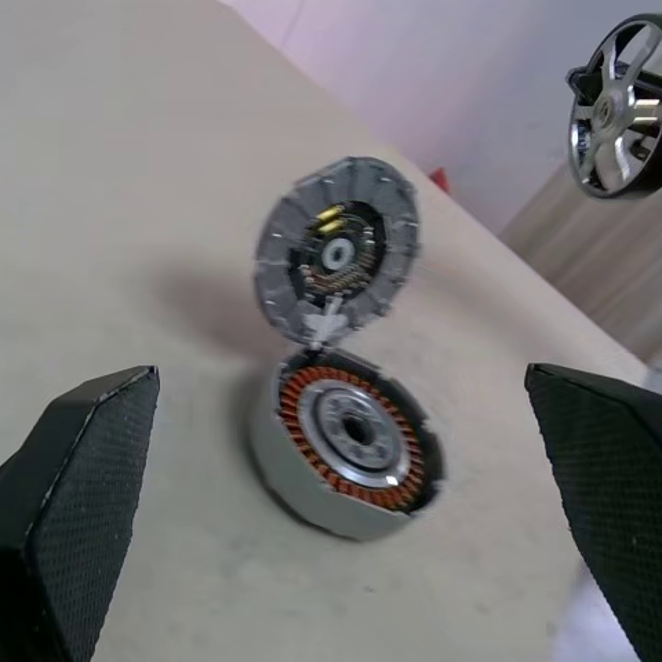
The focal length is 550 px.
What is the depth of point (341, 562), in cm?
22.5
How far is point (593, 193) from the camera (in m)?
0.271
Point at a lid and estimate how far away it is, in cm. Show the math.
Pixel: (338, 247)
Opposite edges: (285, 336), (387, 164)
Size in pixels = sqrt((387 - 285)^2 + (336 - 164)^2) = 200 px
True size ≈ 8.9 cm
Depth = focal length * true size / size in pixels = 550 * 8.9 / 200 = 24.5 cm
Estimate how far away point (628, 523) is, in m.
0.074
